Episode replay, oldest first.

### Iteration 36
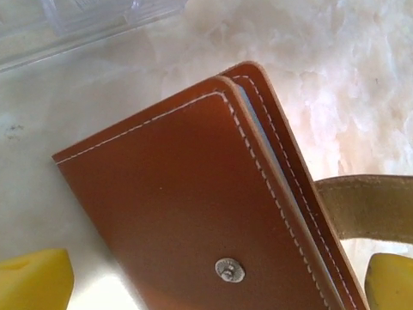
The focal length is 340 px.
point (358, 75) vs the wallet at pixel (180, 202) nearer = the wallet at pixel (180, 202)

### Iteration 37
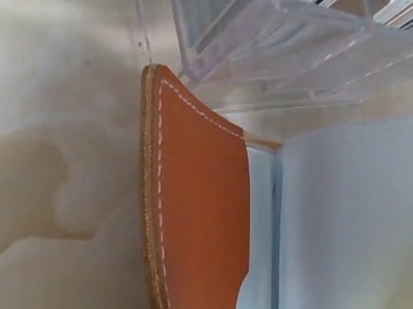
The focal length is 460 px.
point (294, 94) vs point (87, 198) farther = point (294, 94)
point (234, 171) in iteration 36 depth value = 8.0 centimetres
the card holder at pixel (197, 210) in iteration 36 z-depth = 9.2 centimetres
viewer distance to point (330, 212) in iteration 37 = 12.0 centimetres
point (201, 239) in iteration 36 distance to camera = 9.6 centimetres
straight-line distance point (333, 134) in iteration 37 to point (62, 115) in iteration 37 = 6.9 centimetres
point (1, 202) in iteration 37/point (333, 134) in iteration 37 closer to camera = point (1, 202) in iteration 37
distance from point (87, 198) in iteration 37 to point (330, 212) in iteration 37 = 6.2 centimetres
